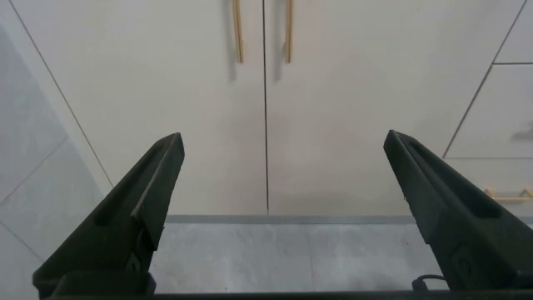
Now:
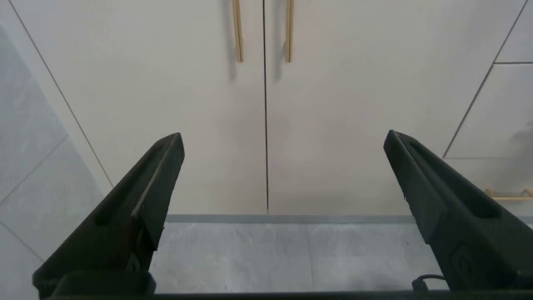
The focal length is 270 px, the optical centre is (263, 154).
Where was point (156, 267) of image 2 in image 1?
[156, 267]
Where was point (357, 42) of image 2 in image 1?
[357, 42]
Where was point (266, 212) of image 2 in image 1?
[267, 213]
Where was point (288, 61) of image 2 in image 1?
[288, 62]
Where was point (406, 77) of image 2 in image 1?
[406, 77]
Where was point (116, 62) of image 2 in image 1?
[116, 63]
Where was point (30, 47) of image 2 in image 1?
[31, 49]
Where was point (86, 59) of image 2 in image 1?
[86, 60]
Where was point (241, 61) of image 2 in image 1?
[241, 62]
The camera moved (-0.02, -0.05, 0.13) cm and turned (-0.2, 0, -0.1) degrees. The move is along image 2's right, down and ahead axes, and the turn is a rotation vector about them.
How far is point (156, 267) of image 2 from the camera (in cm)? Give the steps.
In image 1: (156, 267)
Lens distortion: small
With the camera's turn undone = (156, 267) rotated by (0.2, 0, 0.1) degrees = (156, 266)
Disparity in y = 266 - 267 = -1 px, too small to triangulate
Depth by eye ~ 74.5 cm
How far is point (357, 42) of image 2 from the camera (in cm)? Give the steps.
In image 1: (357, 42)
Lens distortion: small
With the camera's turn undone = (357, 42) rotated by (0.2, 0, 0.1) degrees = (357, 41)
Disparity in y = 41 - 42 = -1 px, too small to triangulate
Depth by eye ~ 44.6 cm
